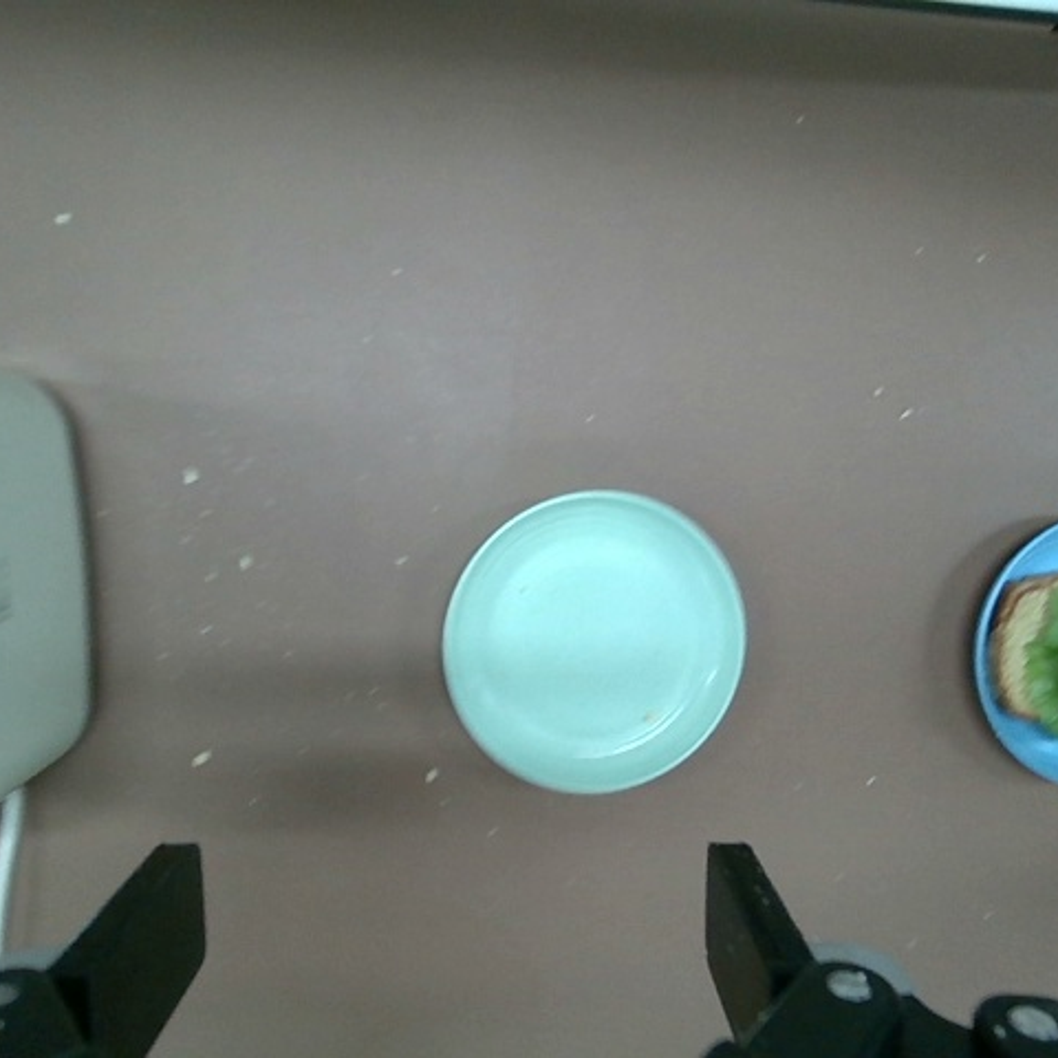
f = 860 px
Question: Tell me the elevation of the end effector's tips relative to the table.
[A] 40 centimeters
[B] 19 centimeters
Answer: A

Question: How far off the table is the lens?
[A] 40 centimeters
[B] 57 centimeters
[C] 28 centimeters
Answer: B

